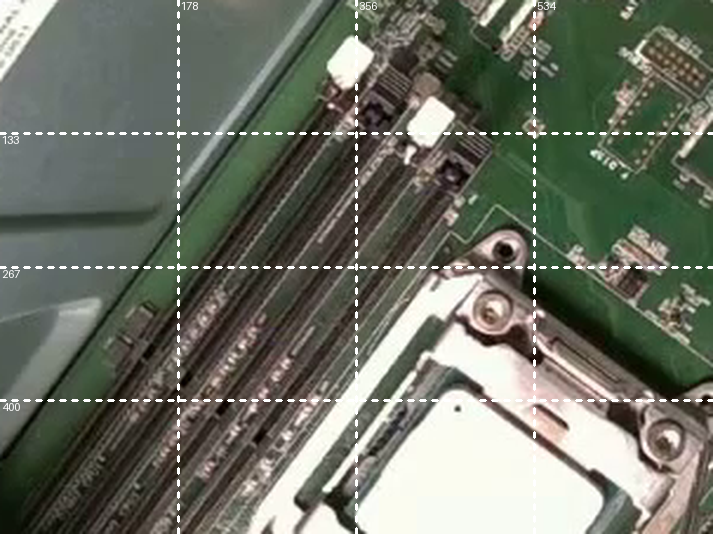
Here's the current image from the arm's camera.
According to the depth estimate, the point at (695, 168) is 19.7 cm from the camera.
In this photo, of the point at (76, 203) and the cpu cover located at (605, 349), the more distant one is the cpu cover located at (605, 349).
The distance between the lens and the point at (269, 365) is 20.9 cm.
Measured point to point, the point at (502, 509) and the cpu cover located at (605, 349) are 4.1 cm apart.
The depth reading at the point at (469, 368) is 20.0 cm.
